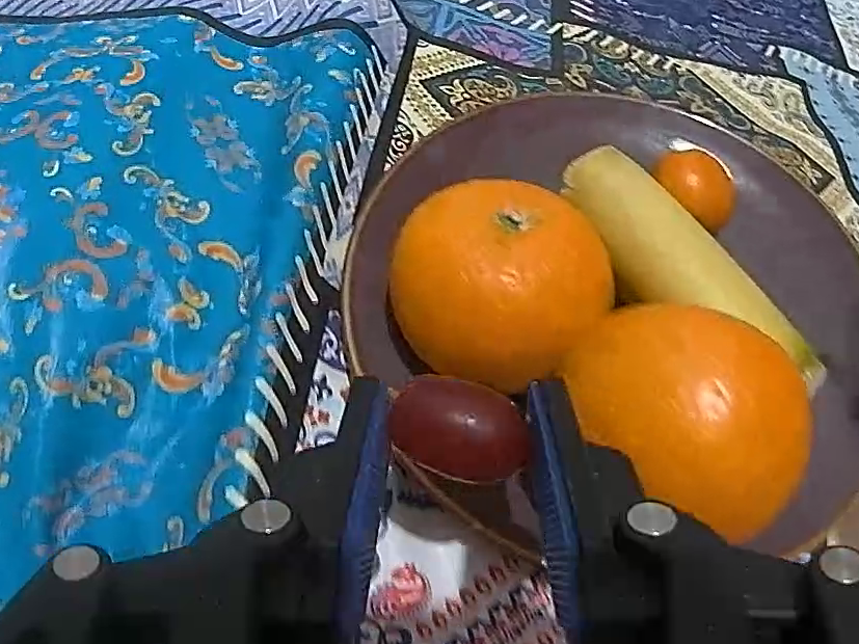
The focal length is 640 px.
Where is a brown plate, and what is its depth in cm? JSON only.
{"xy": [781, 233], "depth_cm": 23.2}
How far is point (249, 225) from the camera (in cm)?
19.8
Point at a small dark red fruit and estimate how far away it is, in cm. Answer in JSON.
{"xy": [458, 429], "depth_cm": 11.1}
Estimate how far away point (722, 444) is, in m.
0.120
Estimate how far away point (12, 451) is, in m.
0.133
